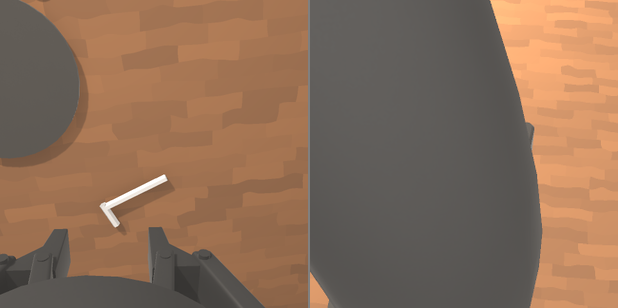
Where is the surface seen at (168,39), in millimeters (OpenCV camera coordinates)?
(9, -71, 197)

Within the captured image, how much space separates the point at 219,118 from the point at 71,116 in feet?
0.329

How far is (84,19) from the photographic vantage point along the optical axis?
0.187 m

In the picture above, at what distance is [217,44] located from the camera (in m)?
0.200

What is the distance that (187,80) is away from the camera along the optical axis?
0.208 metres

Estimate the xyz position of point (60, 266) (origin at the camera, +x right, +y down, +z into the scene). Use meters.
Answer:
(-0.037, 0.045, 0.125)

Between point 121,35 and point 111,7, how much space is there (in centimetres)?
1.6

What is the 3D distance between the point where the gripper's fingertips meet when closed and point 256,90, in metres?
0.141

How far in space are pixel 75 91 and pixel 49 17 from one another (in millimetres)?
45

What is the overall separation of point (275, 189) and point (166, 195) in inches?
3.32

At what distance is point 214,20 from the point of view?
0.195 metres

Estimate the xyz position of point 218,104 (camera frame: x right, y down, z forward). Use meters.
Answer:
(0.044, -0.033, 0.216)

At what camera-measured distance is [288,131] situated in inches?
9.01

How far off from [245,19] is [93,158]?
13.4cm

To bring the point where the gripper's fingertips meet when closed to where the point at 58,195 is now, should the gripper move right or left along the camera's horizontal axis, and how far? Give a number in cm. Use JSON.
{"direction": "left", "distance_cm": 5.0}

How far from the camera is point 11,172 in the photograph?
222 millimetres

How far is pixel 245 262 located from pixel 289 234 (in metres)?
0.044

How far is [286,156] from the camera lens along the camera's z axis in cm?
23.7

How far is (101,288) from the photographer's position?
0.217 feet

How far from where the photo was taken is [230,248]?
26.7cm
